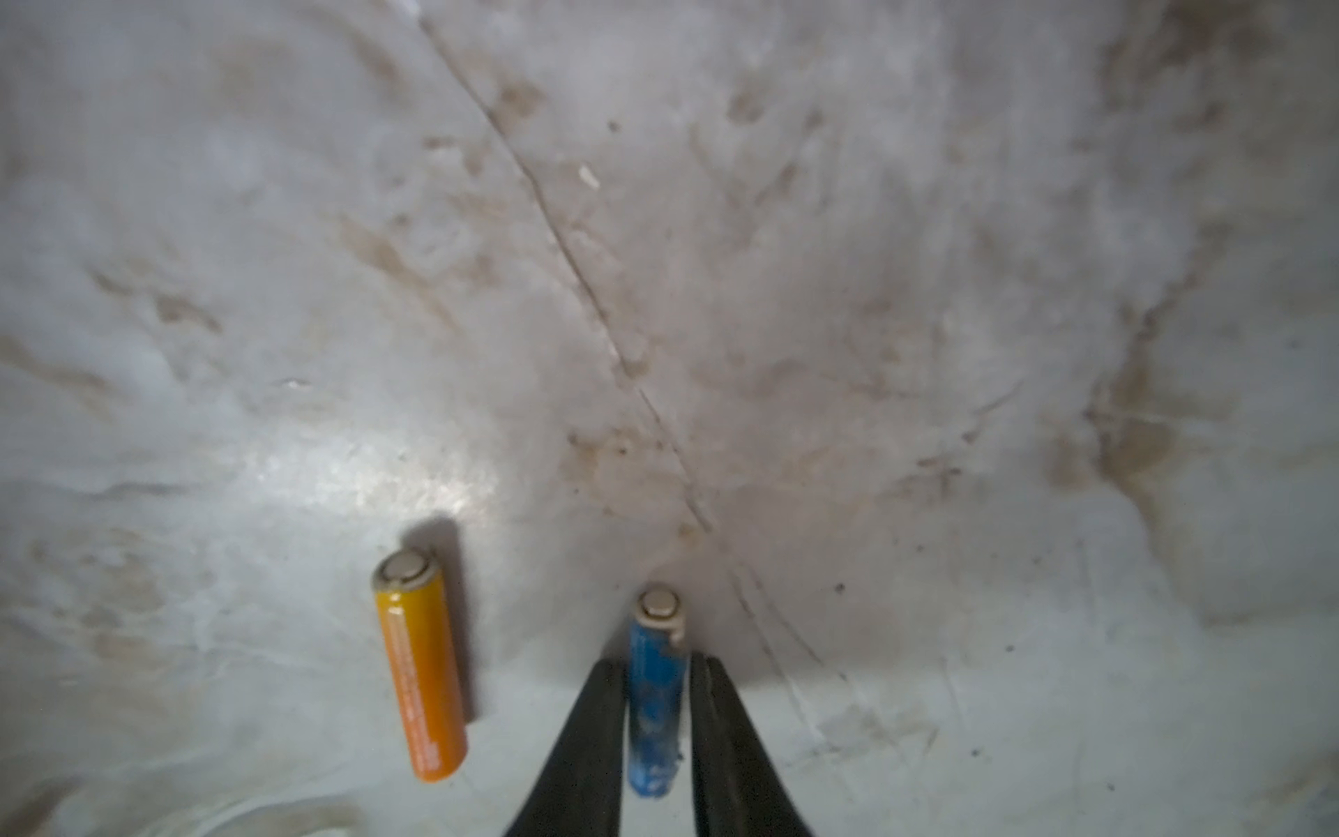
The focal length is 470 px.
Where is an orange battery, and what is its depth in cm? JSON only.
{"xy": [406, 579], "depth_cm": 7.6}
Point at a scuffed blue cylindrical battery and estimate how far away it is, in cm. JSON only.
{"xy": [657, 664], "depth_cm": 8.4}
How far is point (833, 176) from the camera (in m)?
0.066
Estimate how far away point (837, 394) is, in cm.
7.8
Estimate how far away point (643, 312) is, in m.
0.071
